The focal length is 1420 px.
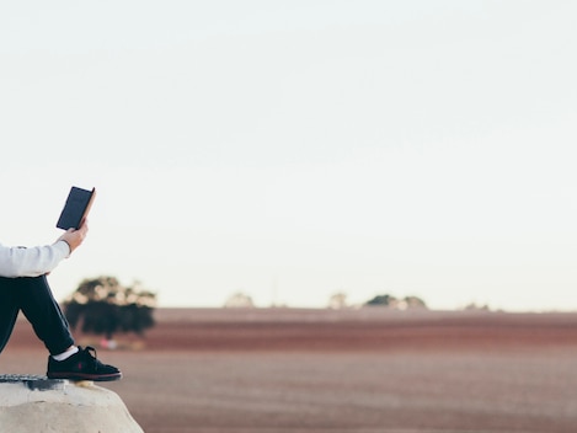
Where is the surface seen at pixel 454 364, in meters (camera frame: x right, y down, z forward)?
(5.56, 4.96, 47.67)

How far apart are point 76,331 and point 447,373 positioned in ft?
50.0

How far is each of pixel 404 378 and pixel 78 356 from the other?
36213 mm

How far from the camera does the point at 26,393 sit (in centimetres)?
717

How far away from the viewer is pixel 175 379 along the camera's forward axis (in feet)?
133

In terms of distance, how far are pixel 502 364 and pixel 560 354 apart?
14.6 ft

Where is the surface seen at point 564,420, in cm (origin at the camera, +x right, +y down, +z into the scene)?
(621, 459, 3218)

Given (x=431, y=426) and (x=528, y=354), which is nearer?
(x=431, y=426)

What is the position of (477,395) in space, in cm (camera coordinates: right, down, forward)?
(495, 468, 3724)

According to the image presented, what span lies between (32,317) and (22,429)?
56 cm

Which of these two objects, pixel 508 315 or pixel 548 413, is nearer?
pixel 548 413

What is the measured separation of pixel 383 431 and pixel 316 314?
38378 millimetres

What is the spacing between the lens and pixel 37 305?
23.1ft

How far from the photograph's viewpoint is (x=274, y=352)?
5513 centimetres

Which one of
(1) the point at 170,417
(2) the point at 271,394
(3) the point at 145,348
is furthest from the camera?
(3) the point at 145,348

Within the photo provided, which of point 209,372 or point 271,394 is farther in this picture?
point 209,372

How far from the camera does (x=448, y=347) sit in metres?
54.5

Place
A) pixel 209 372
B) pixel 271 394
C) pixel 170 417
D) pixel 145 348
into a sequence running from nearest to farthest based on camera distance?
pixel 170 417, pixel 271 394, pixel 209 372, pixel 145 348

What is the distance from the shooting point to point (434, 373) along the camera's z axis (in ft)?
146

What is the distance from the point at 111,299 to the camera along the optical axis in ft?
170

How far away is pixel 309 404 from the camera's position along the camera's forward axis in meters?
34.3

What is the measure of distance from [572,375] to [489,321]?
1638cm

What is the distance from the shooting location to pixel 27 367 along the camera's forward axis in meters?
45.0
